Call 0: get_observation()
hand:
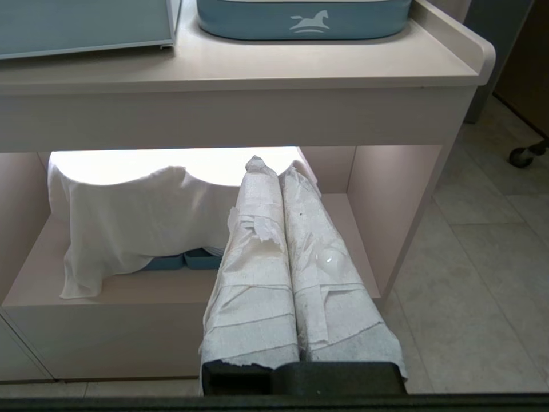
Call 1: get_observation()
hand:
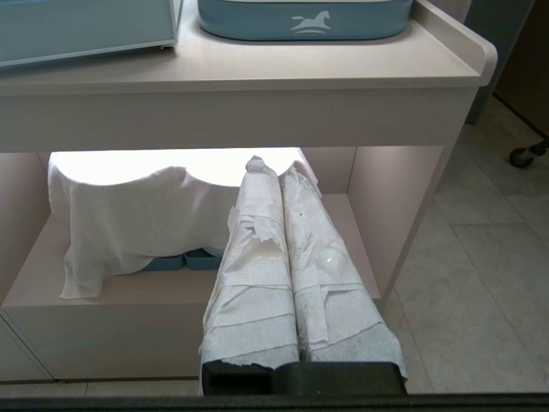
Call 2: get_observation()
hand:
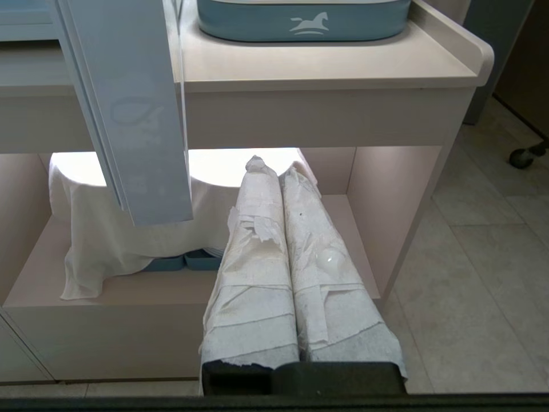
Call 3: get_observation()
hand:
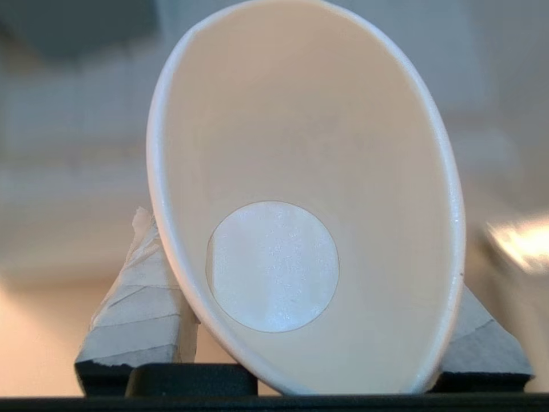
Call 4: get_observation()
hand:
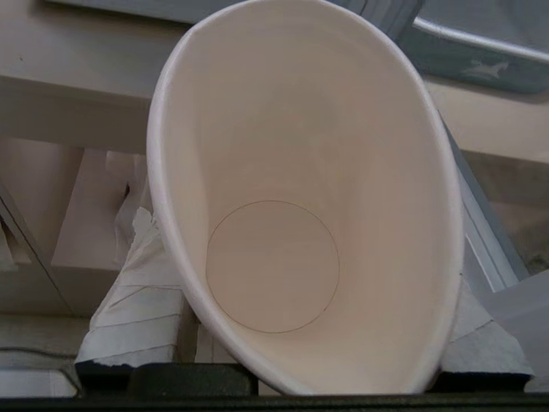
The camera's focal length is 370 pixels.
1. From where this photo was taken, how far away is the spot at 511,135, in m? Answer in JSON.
{"estimate_m": 0.500}
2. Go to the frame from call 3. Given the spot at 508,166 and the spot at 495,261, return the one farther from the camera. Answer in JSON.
{"estimate": "spot at 495,261"}
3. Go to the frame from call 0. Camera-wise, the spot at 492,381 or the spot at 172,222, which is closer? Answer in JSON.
{"estimate": "spot at 172,222"}
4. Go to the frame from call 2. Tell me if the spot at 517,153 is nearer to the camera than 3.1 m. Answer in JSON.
{"estimate": true}
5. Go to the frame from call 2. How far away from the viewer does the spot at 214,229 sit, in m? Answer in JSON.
{"estimate_m": 0.765}
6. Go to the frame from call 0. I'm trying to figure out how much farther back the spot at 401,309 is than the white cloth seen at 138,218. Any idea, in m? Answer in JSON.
{"estimate_m": 0.527}
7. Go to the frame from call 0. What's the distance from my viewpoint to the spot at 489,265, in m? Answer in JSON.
{"estimate_m": 1.436}
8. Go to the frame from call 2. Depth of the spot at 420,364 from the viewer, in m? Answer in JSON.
{"estimate_m": 1.149}
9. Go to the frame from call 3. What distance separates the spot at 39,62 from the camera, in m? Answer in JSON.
{"estimate_m": 0.228}
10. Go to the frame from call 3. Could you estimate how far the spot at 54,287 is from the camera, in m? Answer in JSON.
{"estimate_m": 0.246}
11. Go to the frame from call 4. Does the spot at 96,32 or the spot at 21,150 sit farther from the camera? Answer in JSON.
{"estimate": "spot at 21,150"}
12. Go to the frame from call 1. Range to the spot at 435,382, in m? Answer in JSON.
{"estimate_m": 1.114}
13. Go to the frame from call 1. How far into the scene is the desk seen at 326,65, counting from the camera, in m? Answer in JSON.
{"estimate_m": 0.501}
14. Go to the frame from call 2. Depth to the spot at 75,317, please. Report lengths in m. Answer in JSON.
{"estimate_m": 0.808}
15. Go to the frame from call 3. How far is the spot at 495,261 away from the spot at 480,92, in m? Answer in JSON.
{"estimate_m": 0.115}
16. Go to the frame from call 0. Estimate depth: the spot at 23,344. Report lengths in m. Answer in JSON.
{"estimate_m": 0.868}
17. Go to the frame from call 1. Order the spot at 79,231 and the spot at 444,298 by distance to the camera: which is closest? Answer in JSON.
{"estimate": "spot at 79,231"}
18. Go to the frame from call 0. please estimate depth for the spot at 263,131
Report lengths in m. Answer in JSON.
{"estimate_m": 0.522}
